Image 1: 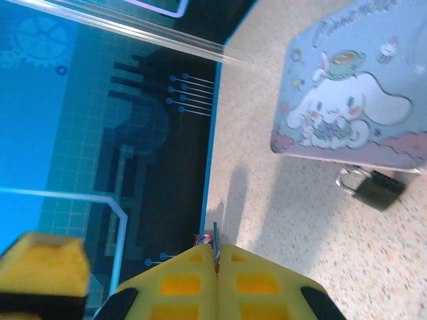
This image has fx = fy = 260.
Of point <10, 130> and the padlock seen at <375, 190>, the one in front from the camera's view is the padlock seen at <375, 190>.
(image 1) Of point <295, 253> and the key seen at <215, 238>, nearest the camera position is point <295, 253>.
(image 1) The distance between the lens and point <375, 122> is 0.172 m.
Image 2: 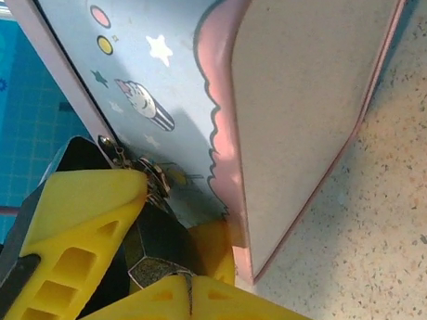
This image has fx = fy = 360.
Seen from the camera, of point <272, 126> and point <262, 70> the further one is point <272, 126>.
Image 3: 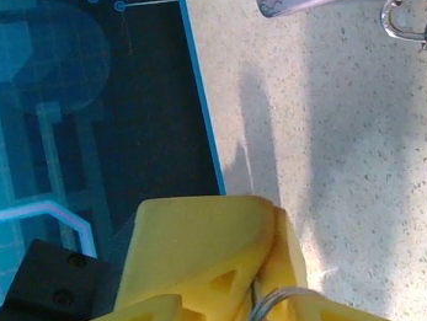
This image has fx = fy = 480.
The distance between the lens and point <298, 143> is 0.439 m.
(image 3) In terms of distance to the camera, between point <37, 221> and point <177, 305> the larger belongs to point <37, 221>.
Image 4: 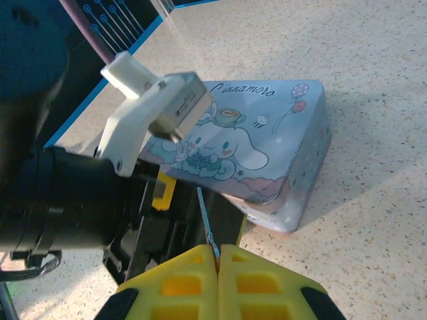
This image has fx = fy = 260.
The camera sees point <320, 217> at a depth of 0.241 m.
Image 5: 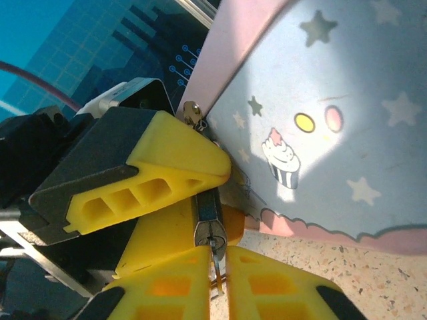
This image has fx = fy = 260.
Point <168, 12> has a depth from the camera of 0.721 m.
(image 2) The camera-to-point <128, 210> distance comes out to 0.103 m.
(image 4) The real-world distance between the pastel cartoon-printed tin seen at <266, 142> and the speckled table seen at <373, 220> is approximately 0.113 m.
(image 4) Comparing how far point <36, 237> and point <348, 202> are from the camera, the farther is point <348, 202>.
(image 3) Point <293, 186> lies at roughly 0.471 m from the camera.
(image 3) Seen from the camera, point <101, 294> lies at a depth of 0.156 m.
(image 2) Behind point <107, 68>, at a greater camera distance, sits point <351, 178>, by 0.146 m.
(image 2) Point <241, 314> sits 0.072 m from the camera.
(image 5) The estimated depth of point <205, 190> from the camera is 0.102 m.
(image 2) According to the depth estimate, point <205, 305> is 0.074 m from the camera.
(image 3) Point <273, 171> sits 0.514 m from the camera.
